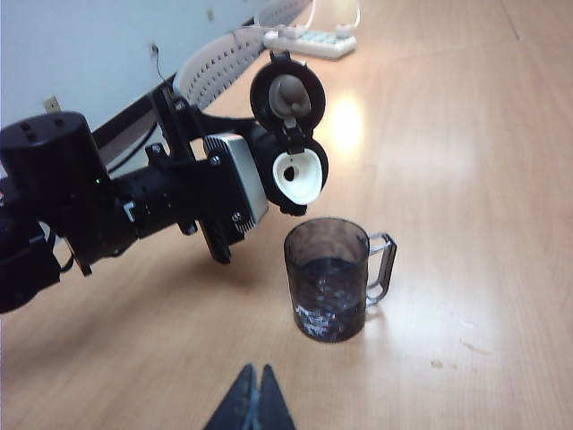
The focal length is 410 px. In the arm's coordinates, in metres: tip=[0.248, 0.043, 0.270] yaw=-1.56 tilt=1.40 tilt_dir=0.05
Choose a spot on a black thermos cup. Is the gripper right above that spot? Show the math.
Black thermos cup: pixel (291, 171)
Where the gripper would land: below the picture
Error right in the picture ≈ -0.003 m
Error up in the picture ≈ 0.237 m
Picture right, in the arm's axes = (cos(yaw), sin(yaw)) = (cos(-1.56), sin(-1.56)) = (0.011, -1.000)
Picture up, in the arm's axes = (-sin(yaw), cos(yaw)) = (1.000, 0.011)
Move = error right × picture right + error up × picture up = -0.003 × (0.011, -1.000) + 0.237 × (1.000, 0.011) = (0.237, 0.006) m
Goal = tip + move = (0.248, 0.043) + (0.237, 0.006) = (0.485, 0.049) m
Distance to move = √(0.237² + 0.006²) = 0.237 m
Lined up (within 0.02 m)? 0.237 ≥ 0.02, so no
